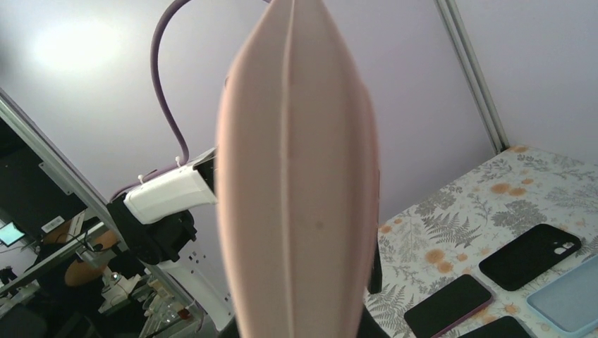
The pale blue case seen at column 565, row 296 lies at roughly 17.6 inches from the camera.
Pixel column 548, row 248 lies at roughly 20.5 inches from the camera.
Pixel column 39, row 28 lies at roughly 26.3 inches from the camera.
